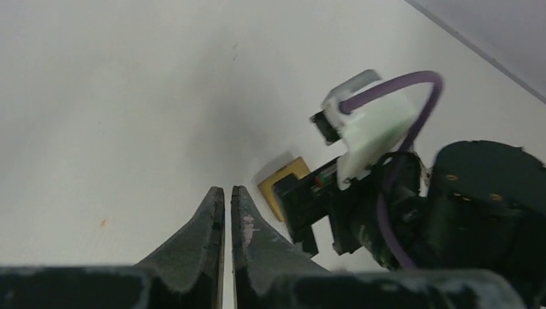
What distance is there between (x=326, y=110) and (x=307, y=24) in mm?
319

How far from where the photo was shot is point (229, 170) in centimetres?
45.3

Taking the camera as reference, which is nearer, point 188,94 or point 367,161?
point 367,161

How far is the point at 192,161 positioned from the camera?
435 mm

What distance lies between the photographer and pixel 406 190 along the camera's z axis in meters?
0.31

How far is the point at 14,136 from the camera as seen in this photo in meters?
0.35

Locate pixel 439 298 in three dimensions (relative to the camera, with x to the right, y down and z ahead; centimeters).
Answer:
(1.3, 1.2, 3.4)

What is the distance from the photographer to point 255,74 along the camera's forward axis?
49.5 cm

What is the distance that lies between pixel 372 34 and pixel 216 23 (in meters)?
0.25

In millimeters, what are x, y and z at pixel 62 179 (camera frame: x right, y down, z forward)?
(-206, 25, 369)

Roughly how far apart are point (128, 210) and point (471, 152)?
1.016ft

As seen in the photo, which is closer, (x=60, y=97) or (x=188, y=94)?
(x=60, y=97)

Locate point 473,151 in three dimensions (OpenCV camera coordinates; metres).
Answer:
(0.108, -0.002, 0.227)

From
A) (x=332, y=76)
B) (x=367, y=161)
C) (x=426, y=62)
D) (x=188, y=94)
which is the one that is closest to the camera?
(x=367, y=161)

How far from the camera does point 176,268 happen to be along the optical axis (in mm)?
76

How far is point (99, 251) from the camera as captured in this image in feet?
1.23

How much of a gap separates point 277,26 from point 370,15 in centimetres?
17.1

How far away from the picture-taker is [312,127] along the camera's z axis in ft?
1.70

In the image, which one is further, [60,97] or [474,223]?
[60,97]

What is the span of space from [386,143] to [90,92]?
0.30 metres

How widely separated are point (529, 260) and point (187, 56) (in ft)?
1.23

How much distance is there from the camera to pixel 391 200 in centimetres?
29.9

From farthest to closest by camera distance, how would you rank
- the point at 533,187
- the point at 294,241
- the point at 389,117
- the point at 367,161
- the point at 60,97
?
the point at 60,97
the point at 294,241
the point at 367,161
the point at 389,117
the point at 533,187
